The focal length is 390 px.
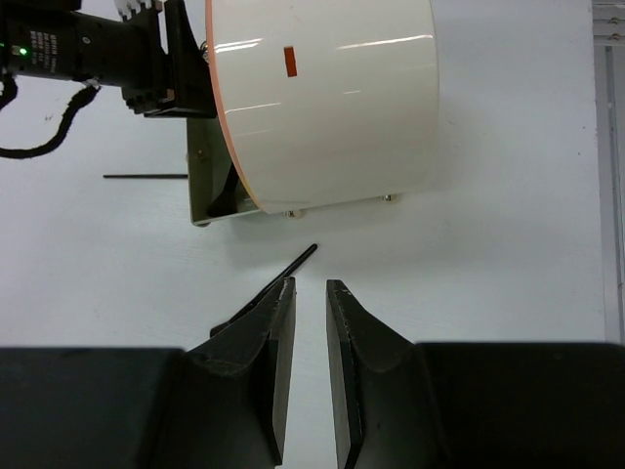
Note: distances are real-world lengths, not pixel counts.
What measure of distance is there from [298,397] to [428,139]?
1.005ft

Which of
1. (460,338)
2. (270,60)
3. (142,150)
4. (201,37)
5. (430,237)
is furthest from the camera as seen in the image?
(201,37)

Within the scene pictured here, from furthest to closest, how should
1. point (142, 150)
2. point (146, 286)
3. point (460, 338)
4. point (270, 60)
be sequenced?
point (142, 150) → point (146, 286) → point (460, 338) → point (270, 60)

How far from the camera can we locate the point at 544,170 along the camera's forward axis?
476mm

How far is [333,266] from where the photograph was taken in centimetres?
47.5

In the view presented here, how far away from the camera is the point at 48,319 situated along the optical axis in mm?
510

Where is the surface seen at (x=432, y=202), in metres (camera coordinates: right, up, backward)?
(0.155, 0.038, -0.483)

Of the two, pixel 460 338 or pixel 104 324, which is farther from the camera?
pixel 104 324

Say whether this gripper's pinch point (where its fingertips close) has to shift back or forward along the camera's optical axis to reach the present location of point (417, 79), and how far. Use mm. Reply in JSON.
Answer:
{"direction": "forward", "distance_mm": 136}

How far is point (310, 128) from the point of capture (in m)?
0.302

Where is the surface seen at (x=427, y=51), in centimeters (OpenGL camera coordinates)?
(8.6, 13.2, -27.9)

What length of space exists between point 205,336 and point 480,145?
16.79 inches

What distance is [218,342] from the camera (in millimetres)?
84

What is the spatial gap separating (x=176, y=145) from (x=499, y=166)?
1.476 ft

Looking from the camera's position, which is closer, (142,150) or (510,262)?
(510,262)

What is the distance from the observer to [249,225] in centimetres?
51.0

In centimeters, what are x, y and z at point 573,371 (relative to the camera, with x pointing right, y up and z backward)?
(2.2, -1.2, -3.2)

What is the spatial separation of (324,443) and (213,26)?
411 mm

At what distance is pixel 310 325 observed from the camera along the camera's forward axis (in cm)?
45.6

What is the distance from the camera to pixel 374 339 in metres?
0.085

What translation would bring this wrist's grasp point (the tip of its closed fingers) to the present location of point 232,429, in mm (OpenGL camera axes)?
(-11, -8, 92)

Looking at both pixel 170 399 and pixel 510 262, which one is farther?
pixel 510 262

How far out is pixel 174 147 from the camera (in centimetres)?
57.0

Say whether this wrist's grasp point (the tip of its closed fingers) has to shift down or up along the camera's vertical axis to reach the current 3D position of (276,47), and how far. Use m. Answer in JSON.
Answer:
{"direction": "up", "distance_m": 0.157}

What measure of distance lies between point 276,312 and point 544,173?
0.486m

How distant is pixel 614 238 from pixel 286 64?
16.96 inches

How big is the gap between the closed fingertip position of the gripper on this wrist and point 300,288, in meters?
0.327
